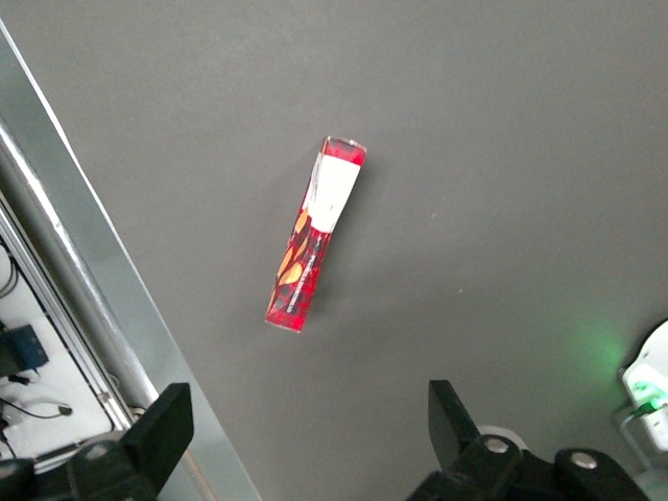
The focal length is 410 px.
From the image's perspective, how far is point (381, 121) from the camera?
49.6 cm

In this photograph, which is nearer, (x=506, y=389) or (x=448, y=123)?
(x=448, y=123)

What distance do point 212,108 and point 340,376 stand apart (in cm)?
39.6

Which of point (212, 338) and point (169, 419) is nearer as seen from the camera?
point (169, 419)

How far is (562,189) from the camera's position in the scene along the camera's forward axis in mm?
530

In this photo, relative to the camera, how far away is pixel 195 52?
0.465 metres

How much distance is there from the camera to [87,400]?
132.8 cm

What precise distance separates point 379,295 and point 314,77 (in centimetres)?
29.0

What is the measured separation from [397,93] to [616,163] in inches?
11.93

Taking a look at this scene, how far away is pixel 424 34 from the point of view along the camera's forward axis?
1.554ft

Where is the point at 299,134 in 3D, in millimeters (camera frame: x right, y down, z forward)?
(-47, -149, 495)

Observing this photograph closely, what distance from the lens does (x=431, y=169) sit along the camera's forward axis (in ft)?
1.688

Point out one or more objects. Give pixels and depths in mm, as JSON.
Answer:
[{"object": "red cookie box", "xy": [315, 233], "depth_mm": 413}]

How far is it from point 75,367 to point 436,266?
1.277m

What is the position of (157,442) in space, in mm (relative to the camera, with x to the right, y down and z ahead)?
(-54, 55, 120)

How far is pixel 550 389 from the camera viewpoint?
0.609 meters

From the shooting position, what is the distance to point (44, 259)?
1257 millimetres

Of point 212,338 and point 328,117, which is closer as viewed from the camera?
point 328,117
